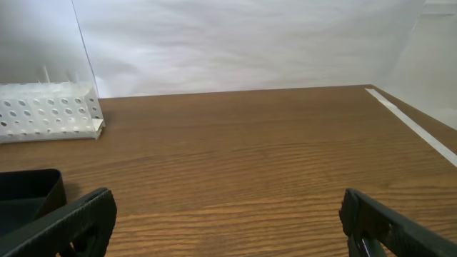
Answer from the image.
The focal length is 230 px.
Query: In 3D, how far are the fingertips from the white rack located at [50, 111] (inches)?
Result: approximately 17.2 in
